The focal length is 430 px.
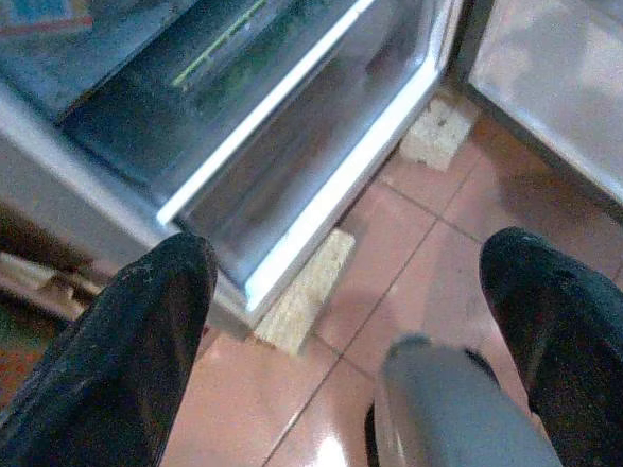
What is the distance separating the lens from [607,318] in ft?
0.203

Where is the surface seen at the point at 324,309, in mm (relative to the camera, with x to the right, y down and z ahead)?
(22, 124, 704)

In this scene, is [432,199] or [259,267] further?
[432,199]

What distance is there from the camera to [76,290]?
545 mm

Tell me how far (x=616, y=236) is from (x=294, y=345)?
0.557 meters

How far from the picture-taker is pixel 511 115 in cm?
64.5

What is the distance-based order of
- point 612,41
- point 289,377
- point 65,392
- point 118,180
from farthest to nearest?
point 289,377 → point 612,41 → point 118,180 → point 65,392

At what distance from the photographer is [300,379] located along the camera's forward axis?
669 mm

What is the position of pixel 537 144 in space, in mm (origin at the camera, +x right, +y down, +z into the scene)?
(342, -134, 640)

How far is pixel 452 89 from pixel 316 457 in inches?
24.92

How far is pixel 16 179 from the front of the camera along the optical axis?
0.204 meters

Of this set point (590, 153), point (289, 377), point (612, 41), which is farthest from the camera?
point (289, 377)

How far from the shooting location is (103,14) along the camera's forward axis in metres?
0.336

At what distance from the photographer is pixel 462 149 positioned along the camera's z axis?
2.576 ft

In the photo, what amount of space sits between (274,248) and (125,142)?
272 mm

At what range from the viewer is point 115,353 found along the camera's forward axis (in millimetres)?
61

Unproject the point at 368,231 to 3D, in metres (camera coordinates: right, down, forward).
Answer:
(0.101, -0.002, 0.749)

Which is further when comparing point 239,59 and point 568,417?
point 239,59

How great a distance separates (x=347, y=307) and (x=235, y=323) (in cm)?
21.7

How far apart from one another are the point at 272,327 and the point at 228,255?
17.3cm

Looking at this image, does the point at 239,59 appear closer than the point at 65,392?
No

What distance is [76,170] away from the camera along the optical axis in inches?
8.97

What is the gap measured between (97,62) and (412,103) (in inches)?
18.74
